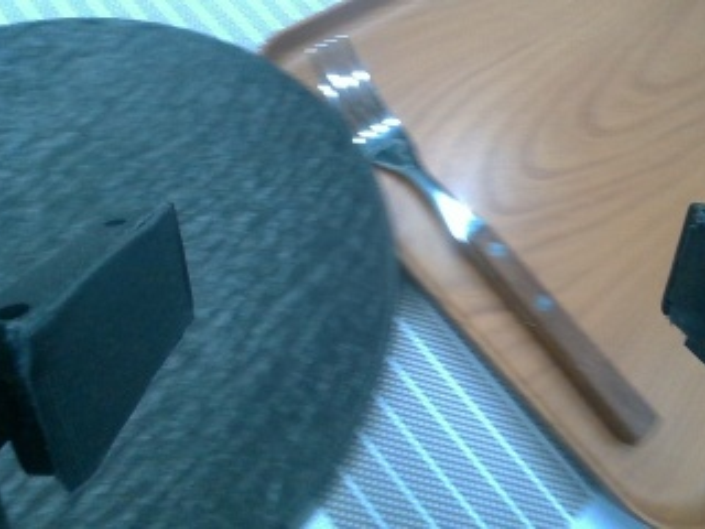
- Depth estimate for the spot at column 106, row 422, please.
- 0.070 m
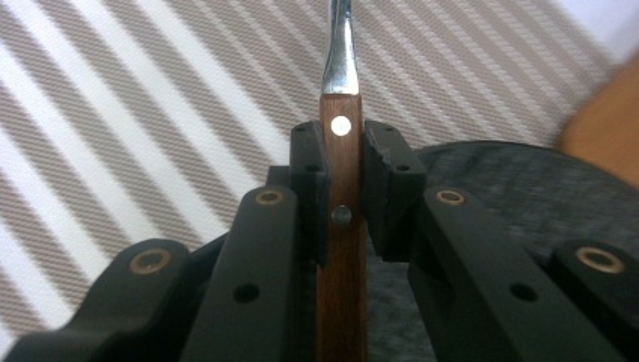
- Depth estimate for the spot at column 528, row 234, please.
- 0.131 m
